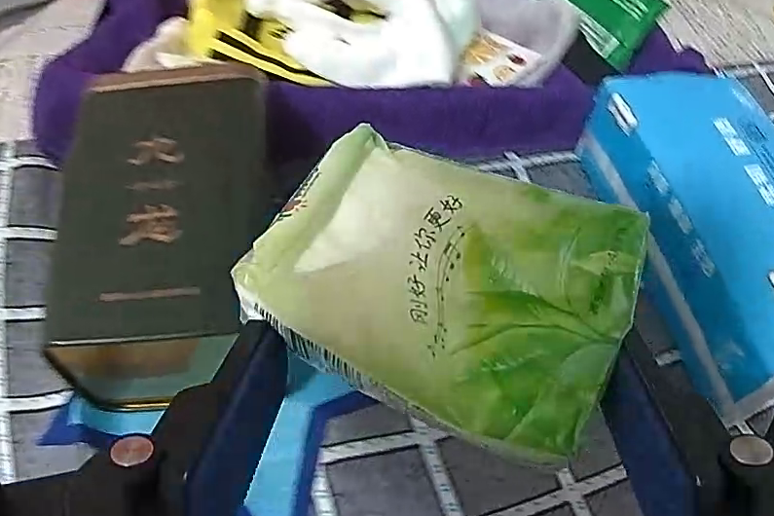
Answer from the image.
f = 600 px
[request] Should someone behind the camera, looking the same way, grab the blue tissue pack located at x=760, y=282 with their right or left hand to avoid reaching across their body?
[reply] right
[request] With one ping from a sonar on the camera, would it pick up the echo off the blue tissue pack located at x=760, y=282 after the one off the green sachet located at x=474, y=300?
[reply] yes
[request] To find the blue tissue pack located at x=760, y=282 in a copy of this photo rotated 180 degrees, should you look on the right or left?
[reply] left
